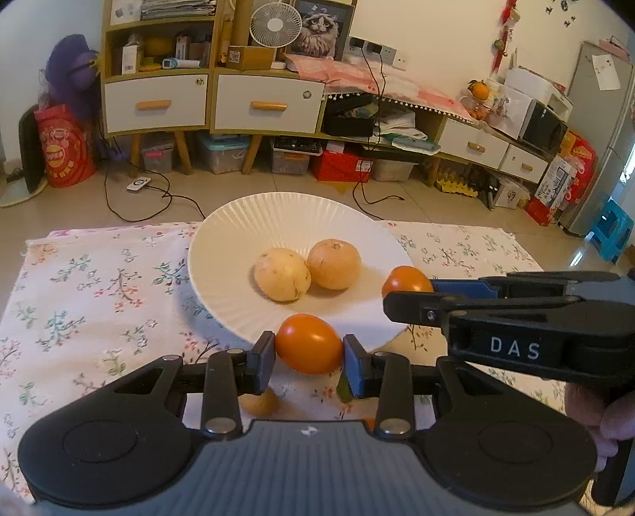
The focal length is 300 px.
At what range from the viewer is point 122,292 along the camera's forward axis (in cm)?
23.5

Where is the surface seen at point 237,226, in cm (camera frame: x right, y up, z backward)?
(-7.2, 4.5, -29.2)

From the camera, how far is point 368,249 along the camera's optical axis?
1.029 ft

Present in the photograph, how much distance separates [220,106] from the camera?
842mm

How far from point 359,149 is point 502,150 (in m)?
0.809

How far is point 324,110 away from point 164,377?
1.058 meters

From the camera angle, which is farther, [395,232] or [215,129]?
[215,129]

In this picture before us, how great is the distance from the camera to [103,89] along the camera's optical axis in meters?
0.652

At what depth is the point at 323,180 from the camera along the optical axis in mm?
1154

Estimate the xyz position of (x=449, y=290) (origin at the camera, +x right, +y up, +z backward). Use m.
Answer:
(0.090, -0.012, -0.174)

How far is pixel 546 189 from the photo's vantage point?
1.363 meters

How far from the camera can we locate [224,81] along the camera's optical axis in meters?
0.781

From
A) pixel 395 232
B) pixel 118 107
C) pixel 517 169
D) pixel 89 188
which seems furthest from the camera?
pixel 517 169

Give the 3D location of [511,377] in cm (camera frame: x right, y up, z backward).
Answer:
(21.7, -11.3, -24.6)

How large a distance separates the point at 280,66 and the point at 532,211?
1.715m

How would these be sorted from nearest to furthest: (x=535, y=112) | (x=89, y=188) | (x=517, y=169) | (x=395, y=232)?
1. (x=395, y=232)
2. (x=89, y=188)
3. (x=535, y=112)
4. (x=517, y=169)

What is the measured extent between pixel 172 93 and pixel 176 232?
2.497 ft

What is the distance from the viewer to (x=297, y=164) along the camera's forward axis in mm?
1116

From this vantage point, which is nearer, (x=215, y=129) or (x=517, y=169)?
(x=215, y=129)

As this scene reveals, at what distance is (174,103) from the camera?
2.569 ft

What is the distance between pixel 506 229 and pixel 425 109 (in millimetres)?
728

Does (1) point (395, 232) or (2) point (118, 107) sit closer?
(1) point (395, 232)

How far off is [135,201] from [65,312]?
0.795 metres
